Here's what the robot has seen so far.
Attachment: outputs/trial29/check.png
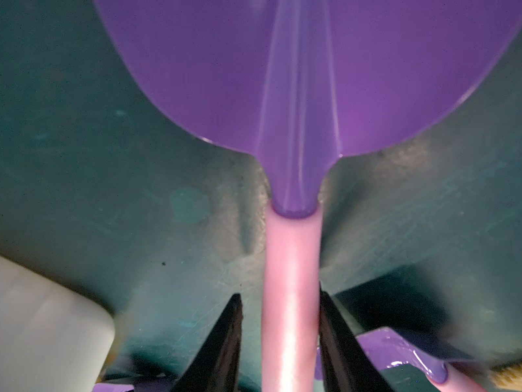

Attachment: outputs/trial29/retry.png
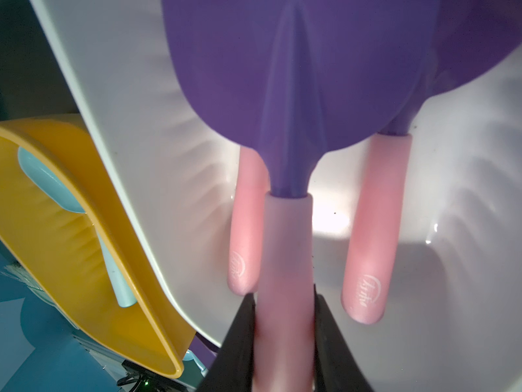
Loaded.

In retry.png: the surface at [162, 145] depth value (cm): 11.1
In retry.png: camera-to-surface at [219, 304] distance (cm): 15.0
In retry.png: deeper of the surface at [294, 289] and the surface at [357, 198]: surface at [357, 198]
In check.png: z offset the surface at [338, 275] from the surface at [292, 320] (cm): 2.6
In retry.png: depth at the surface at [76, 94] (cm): 8.2
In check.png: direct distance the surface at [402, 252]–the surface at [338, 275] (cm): 2.9
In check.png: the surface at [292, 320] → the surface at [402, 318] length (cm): 8.5
